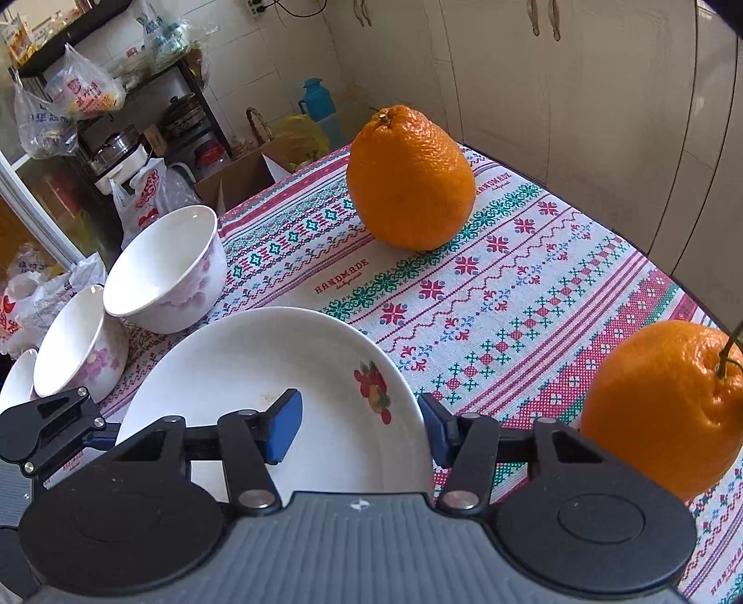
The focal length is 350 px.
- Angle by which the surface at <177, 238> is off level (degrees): 49 deg
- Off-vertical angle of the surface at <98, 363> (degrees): 17 deg
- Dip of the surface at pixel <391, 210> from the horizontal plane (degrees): 82 deg
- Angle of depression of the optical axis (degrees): 51 deg
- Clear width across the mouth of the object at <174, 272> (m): 0.10 m
